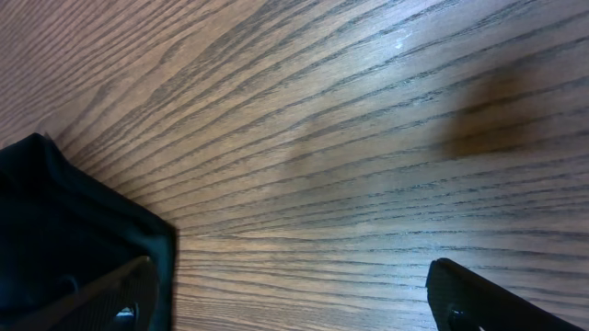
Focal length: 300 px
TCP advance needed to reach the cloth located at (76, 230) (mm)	128
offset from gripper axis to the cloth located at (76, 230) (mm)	180 left / 81 down
